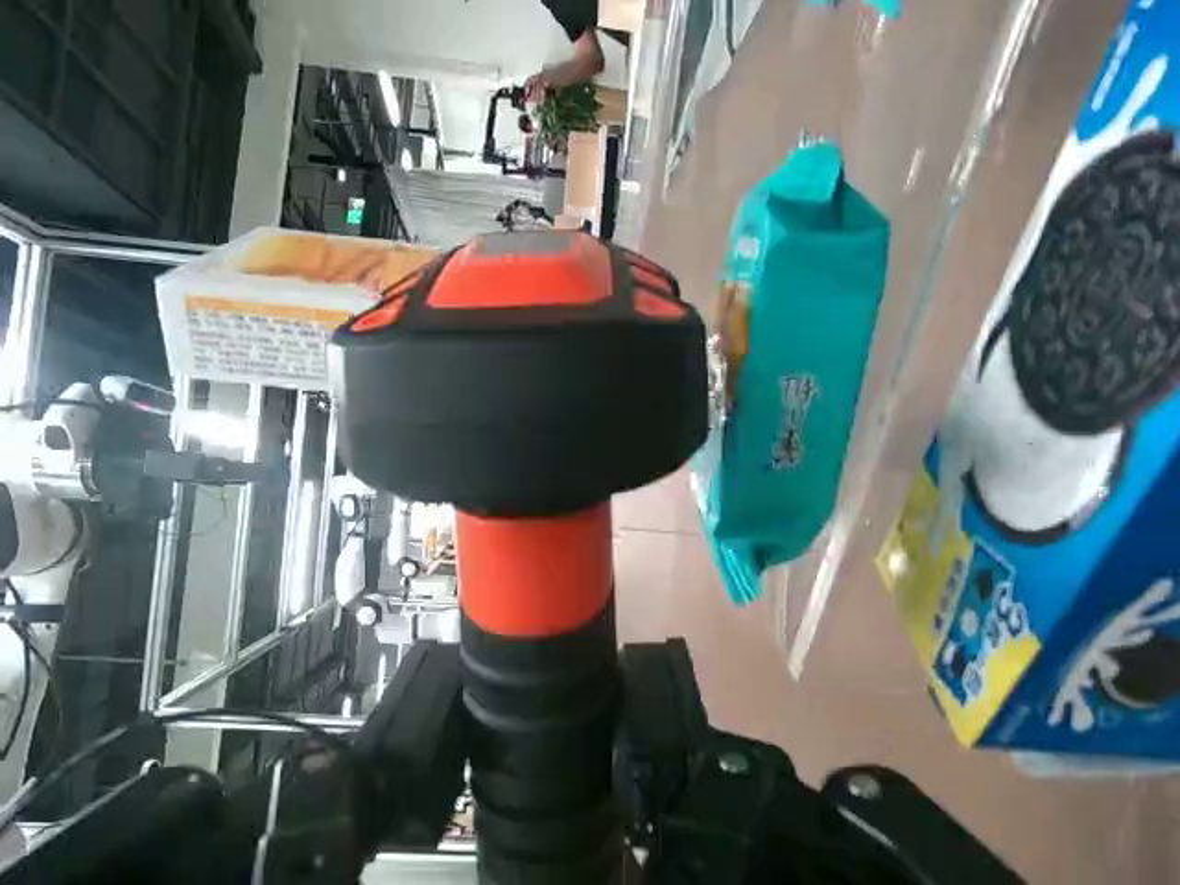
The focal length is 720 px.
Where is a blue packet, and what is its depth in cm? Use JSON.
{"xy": [1070, 443], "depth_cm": 12.6}
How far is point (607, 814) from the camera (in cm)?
12.3
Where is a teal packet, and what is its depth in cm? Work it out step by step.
Position in the image: (797, 362)
Endpoints: (736, 603), (831, 143)
Size in the image = sqrt((831 - 736)^2 + (603 - 143)^2) = 470 px
True size ≈ 12.1 cm
Distance from the camera = focal length * true size / size in the image = 720 * 12.1 / 470 = 18.5 cm
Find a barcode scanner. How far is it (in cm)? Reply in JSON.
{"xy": [539, 388], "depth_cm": 8.6}
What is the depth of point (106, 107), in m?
3.99
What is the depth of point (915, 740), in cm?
31.1
